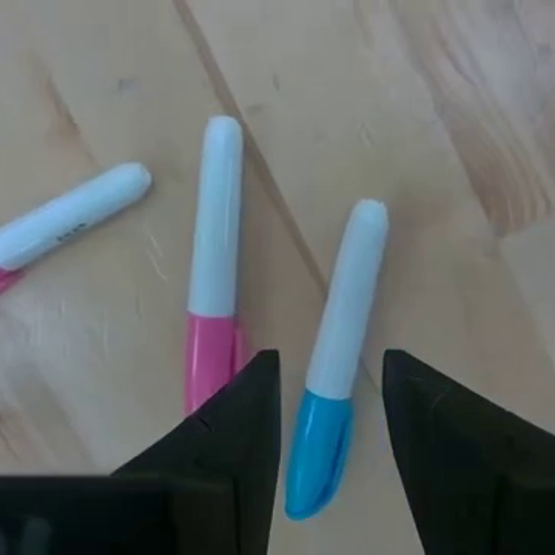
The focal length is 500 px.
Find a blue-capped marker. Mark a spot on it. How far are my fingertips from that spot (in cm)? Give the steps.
Where the fingertips would meet: pixel (332, 364), depth ≈ 10.9 cm
Blue-capped marker: pixel (321, 441), depth ≈ 12.9 cm
Forward = object depth - fingertip depth = 12.9 - 10.9 = 2.0 cm
Right of the fingertips ≈ -0.1 cm
Down from the fingertips ≈ 2.4 cm
Total distance = √(forward² + right² + down²) = √(2.0² + (-0.1)² + 2.4²) = 3.1 cm
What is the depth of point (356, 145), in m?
0.122
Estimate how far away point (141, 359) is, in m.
0.145
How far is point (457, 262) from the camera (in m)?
0.122
